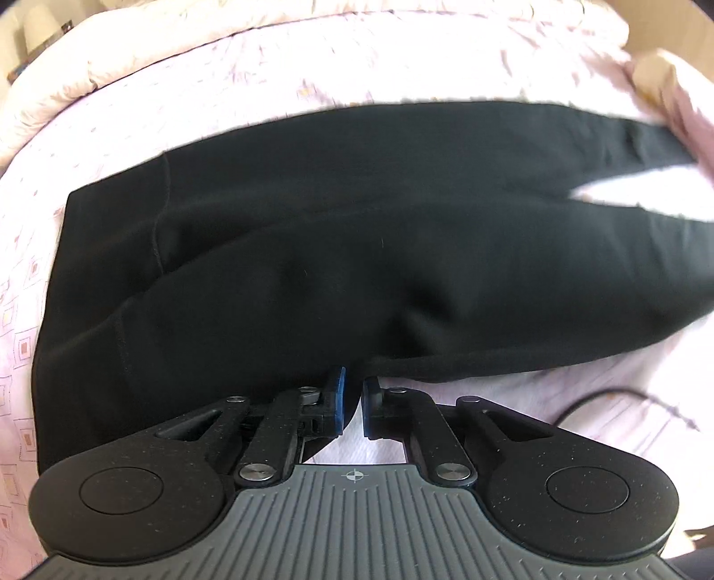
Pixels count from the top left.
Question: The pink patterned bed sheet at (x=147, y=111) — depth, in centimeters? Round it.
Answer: ~32 centimeters

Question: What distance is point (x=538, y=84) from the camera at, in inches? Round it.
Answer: ~13 inches

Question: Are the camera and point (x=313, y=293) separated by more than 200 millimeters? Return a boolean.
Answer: false

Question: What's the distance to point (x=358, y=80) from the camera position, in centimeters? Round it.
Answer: ~31 centimeters

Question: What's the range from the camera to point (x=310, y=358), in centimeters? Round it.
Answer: ~15 centimeters

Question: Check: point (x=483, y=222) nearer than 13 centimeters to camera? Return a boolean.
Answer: false

